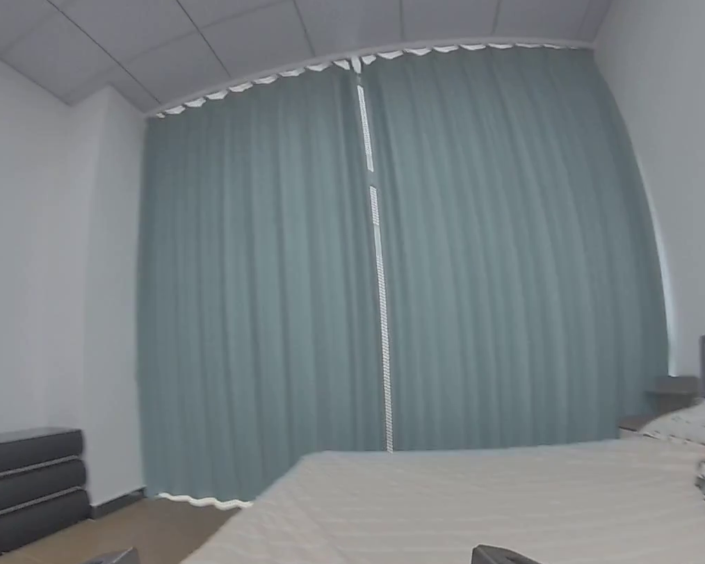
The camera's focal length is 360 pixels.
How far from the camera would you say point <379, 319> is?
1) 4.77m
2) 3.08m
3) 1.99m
3) 1.99m
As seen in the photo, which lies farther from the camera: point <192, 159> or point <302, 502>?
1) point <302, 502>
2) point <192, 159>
2) point <192, 159>
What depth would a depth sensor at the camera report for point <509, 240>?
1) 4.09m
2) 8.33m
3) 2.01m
3) 2.01m
